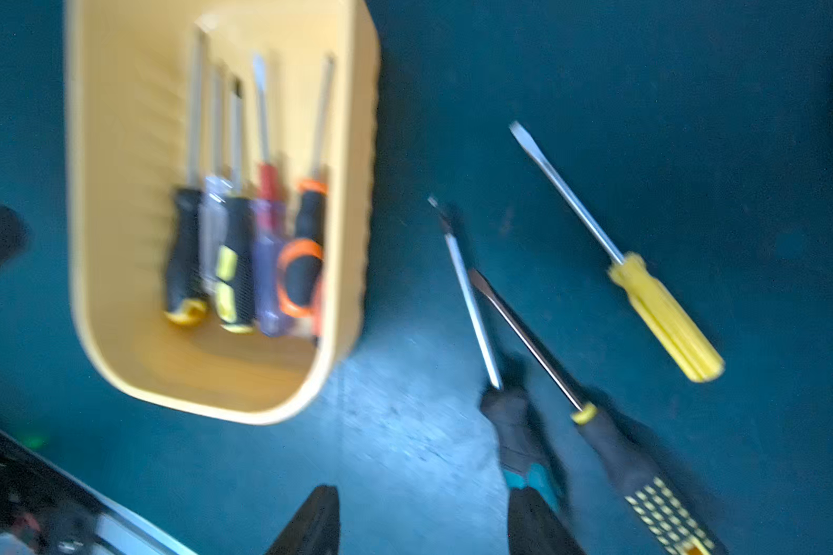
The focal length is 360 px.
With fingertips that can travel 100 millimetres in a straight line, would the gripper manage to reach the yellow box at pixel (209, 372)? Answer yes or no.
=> no
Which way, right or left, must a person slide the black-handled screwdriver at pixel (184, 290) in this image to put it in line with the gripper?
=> right
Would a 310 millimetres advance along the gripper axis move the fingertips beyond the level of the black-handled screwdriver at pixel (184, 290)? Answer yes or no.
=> yes
